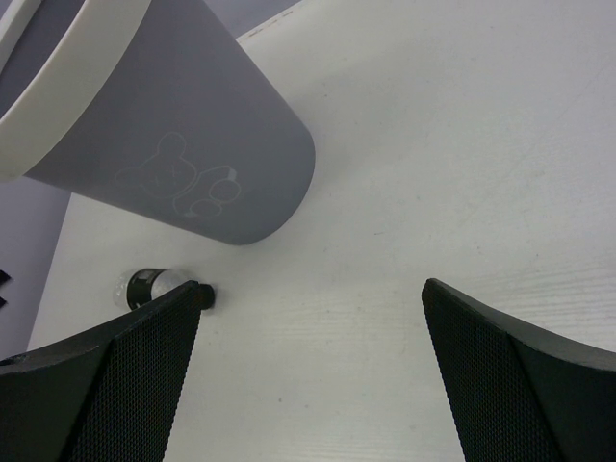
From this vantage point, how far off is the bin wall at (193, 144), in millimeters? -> Roughly 310 mm from the viewpoint.
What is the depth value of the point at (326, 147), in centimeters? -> 45.9 cm from the camera.
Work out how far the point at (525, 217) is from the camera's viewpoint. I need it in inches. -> Roughly 12.4 in from the viewpoint.
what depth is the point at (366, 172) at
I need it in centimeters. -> Its depth is about 41.5 cm.
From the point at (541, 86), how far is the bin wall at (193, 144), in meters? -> Looks like 0.315 m.
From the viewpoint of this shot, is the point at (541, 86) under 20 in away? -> yes
